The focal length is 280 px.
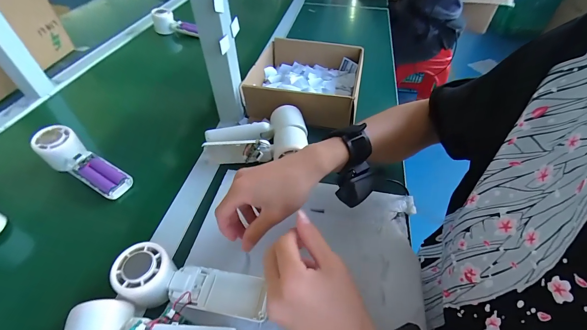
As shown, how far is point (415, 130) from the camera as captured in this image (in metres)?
0.378

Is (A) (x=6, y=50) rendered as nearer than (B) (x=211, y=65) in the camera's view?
No

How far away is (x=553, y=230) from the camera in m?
0.207

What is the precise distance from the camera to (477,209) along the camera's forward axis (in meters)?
0.272

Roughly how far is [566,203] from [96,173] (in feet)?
1.796

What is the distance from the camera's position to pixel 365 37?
0.988 meters

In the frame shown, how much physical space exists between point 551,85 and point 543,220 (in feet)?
0.370

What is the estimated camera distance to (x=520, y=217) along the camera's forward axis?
24.1 centimetres

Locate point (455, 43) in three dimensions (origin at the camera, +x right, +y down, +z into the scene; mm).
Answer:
(749, -562, 1298)

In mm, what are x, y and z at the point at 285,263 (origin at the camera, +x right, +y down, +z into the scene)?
(-6, 82, 235)

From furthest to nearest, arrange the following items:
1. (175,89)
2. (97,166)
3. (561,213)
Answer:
(175,89)
(97,166)
(561,213)

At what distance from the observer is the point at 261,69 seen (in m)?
0.591

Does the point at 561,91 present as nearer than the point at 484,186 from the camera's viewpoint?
Yes

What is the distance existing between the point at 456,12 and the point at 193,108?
1.186 m

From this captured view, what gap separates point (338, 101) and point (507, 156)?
0.267 metres

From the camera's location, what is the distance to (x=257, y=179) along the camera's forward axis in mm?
286

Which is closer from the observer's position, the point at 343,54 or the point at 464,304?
the point at 464,304

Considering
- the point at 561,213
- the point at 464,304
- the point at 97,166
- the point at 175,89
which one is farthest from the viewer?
the point at 175,89

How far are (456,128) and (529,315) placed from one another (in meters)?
0.177

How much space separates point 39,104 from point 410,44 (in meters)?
1.303

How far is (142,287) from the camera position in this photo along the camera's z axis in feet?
0.932

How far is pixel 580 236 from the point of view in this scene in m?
0.183

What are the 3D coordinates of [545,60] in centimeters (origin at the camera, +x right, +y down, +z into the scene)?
(21.6, -8.9, 24.0)
